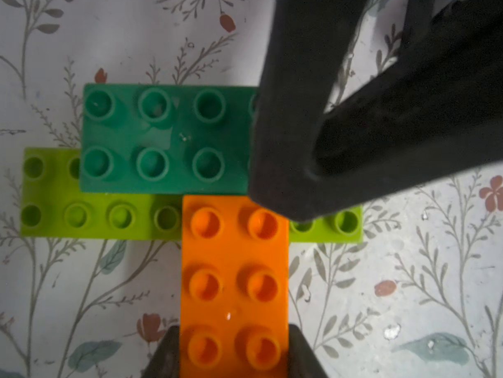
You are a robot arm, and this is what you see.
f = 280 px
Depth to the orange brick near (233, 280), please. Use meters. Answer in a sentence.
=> Its depth is about 0.078 metres.
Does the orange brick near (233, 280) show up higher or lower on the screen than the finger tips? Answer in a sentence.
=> The orange brick near (233, 280) is higher in the photo.
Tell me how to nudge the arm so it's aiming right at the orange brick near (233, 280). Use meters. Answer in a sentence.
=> Slide 0.001 metres to the left and 0.029 metres up.
